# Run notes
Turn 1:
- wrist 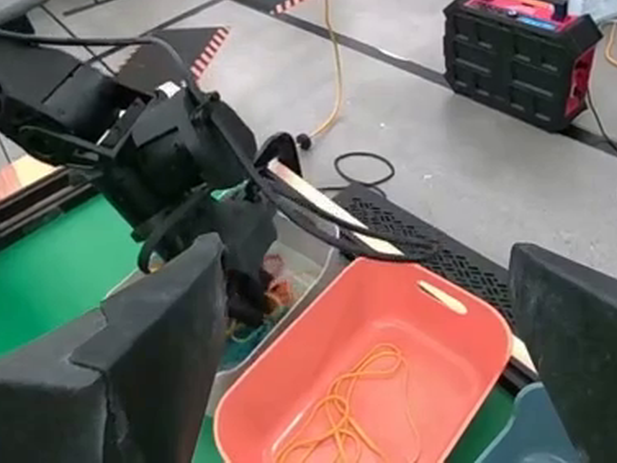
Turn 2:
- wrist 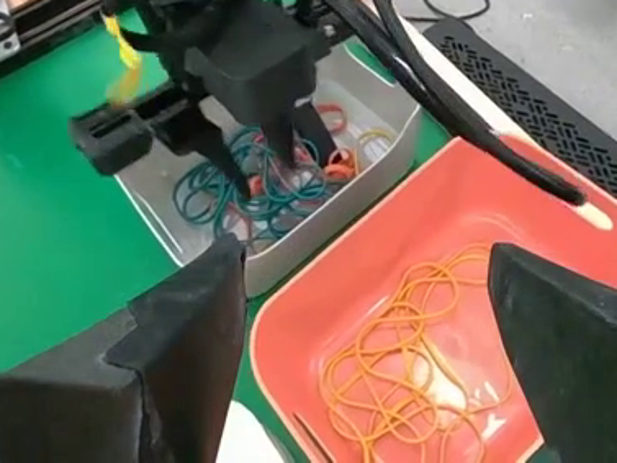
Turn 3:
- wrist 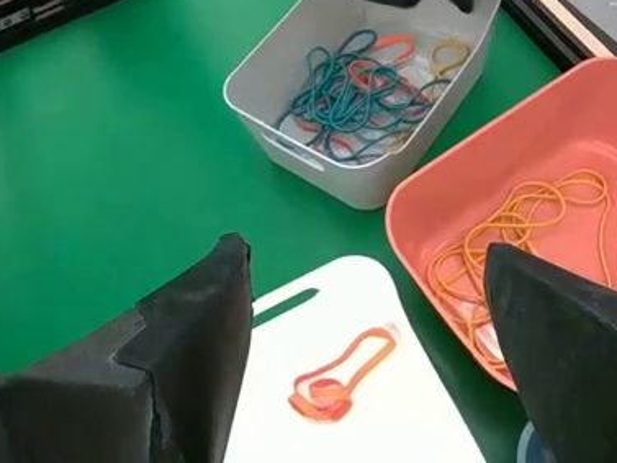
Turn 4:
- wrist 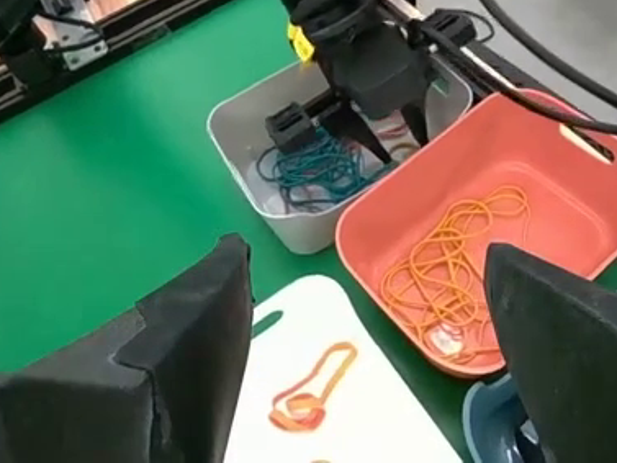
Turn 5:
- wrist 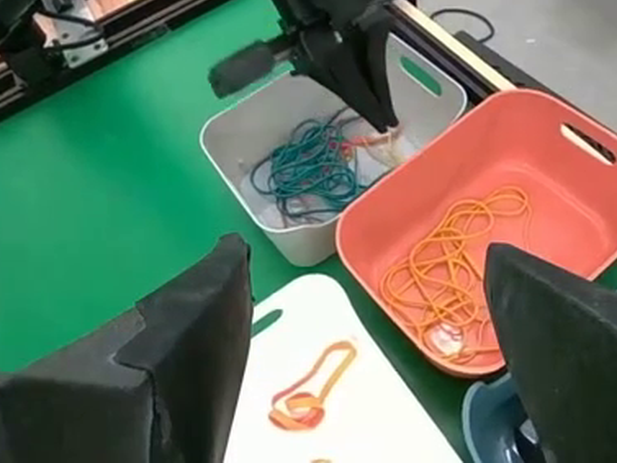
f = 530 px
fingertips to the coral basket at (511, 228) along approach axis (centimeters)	29.3
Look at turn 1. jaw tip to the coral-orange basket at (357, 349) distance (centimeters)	39.3
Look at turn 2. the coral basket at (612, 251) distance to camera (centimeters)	30.8
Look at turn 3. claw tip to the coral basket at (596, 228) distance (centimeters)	31.5
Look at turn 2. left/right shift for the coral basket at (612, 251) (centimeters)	15.9 right
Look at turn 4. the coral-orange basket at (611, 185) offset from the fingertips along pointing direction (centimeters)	27.3
